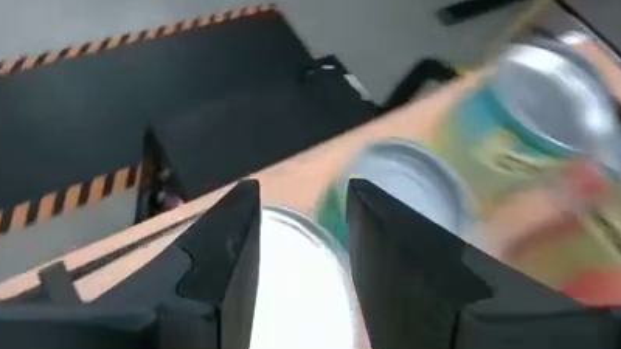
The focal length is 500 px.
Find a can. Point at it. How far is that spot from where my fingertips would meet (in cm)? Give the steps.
Where the fingertips would meet: at (301, 198), depth ~ 11.0 cm
Can: at (531, 121), depth ~ 25.0 cm
Forward = object depth - fingertip depth = 25.0 - 11.0 = 14.0 cm
Right of the fingertips ~ 12.9 cm
Down from the fingertips ~ -1.4 cm
Total distance = sqrt(forward**2 + right**2 + down**2) = sqrt(14.0**2 + 12.9**2 + (-1.4)**2) = 19.1 cm
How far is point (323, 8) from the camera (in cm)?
197.6
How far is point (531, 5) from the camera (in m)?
2.368
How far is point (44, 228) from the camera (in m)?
1.216
